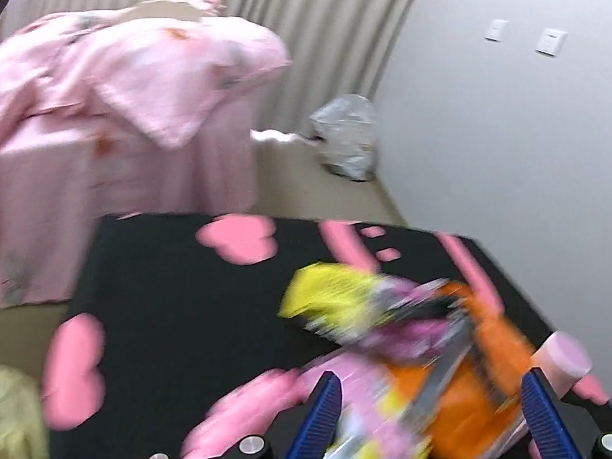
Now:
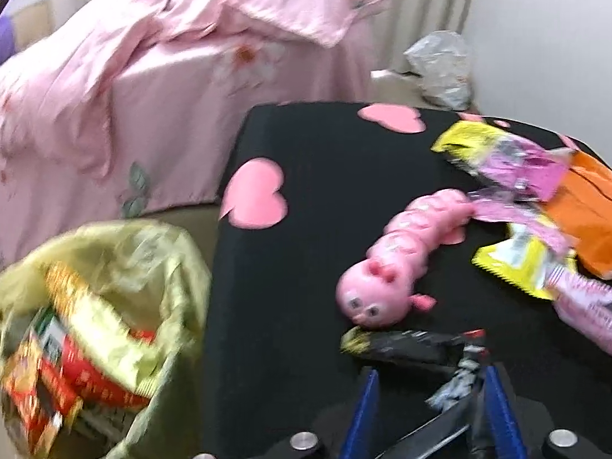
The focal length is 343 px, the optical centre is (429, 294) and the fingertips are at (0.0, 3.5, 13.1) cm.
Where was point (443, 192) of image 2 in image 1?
[264, 377]
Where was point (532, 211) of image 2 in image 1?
[381, 385]
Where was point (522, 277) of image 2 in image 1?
out of view
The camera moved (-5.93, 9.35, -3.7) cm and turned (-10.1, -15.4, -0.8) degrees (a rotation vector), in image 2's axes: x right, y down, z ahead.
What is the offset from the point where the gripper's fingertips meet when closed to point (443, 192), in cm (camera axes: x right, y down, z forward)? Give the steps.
Same point in image 1: (264, 377)
Lens distortion: too large to triangulate
Depth: about 24.6 cm
Right of the camera: about 1.1 cm
Down from the camera: about -7.5 cm
Offset = (right, down, depth) - fingertips = (1.1, -7.5, 24.6) - (0.0, 3.5, 13.1) = (1.1, -11.0, 11.5) cm
Between the fingers? no
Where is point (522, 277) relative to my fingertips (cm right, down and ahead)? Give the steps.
Same point in image 1: out of view, so can't triangulate
Depth: about 22.4 cm
Right of the camera: about 6.3 cm
Down from the camera: about -1.1 cm
Offset = (right, down, depth) - fingertips = (6.3, -1.1, 22.4) - (0.0, 3.5, 13.1) = (6.3, -4.6, 9.3) cm
Between the fingers? no
